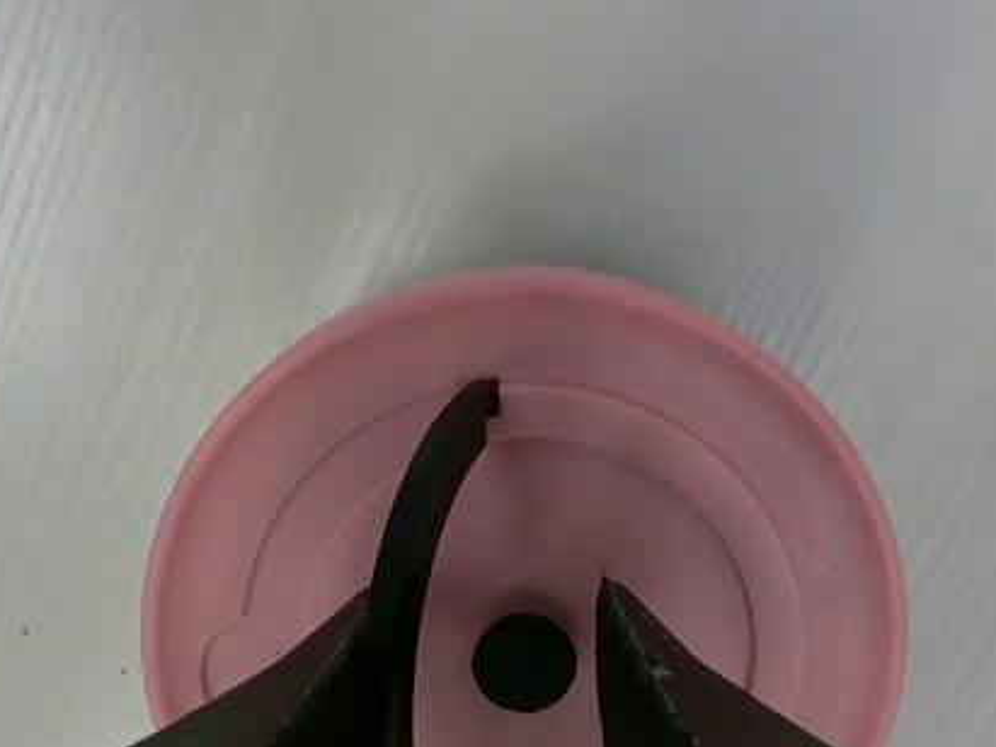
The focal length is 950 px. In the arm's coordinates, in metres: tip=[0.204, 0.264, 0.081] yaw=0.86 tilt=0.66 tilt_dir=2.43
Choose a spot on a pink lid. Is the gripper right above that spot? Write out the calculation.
Pink lid: at (662, 459)
Where the gripper would land: (485, 585)
Offset right in the image: about 0.027 m
Offset up in the image: about 0.022 m
Image right, in the arm's axes = (cos(yaw), sin(yaw)) = (cos(0.86), sin(0.86)) = (0.652, 0.758)
Image up, in the arm's axes = (-sin(yaw), cos(yaw)) = (-0.758, 0.652)
Move = offset right * image right + offset up * image up = 0.027 * (0.652, 0.758) + 0.022 * (-0.758, 0.652) = (0.001, 0.035) m
Goal = tip + move = (0.204, 0.264) + (0.001, 0.035) = (0.205, 0.299) m
Distance to move = sqrt(0.001^2 + 0.035^2) = 0.035 m
Lined up (within 0.02 m)? 0.035 >= 0.02, so no
